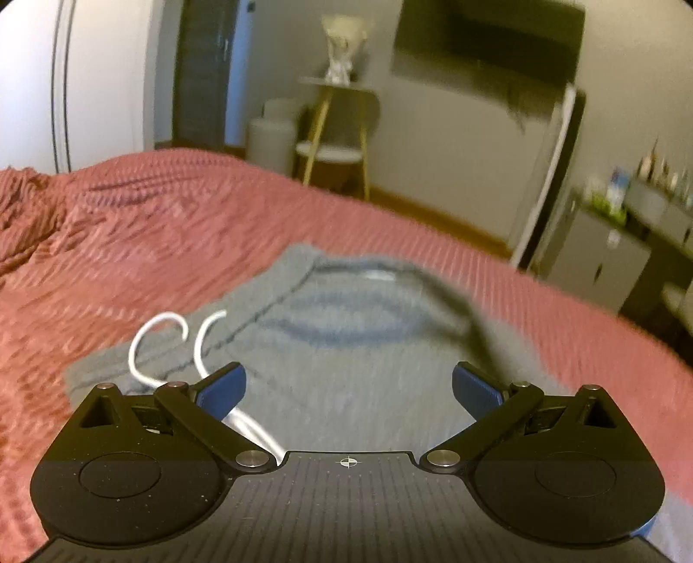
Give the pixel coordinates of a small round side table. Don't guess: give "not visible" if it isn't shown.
(338, 129)
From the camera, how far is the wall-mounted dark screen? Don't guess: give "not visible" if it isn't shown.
The camera is 116.6cm from the wall-mounted dark screen.
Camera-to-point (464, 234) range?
Its depth is about 164.9cm.
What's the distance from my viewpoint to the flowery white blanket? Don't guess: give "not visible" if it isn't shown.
not visible
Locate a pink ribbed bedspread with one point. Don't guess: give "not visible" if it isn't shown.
(151, 225)
